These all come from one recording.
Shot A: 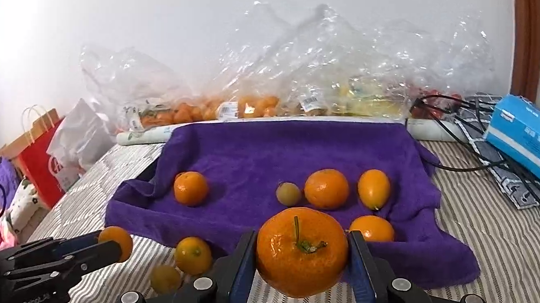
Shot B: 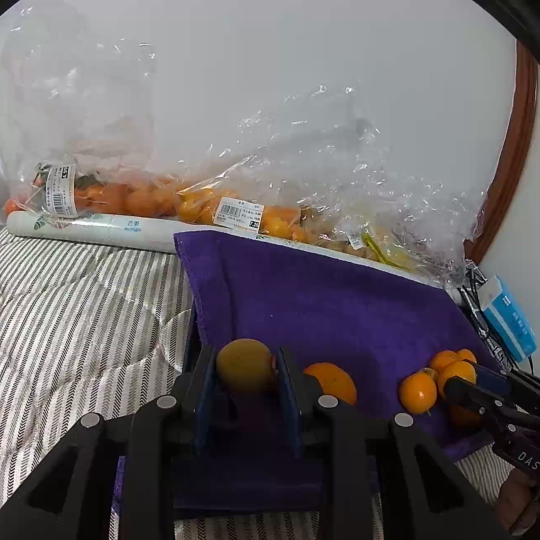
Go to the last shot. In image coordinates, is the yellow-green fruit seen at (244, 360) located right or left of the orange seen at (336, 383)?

left

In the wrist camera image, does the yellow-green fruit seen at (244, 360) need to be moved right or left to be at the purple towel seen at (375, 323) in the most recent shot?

right

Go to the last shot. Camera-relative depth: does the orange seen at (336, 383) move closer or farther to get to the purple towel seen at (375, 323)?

farther

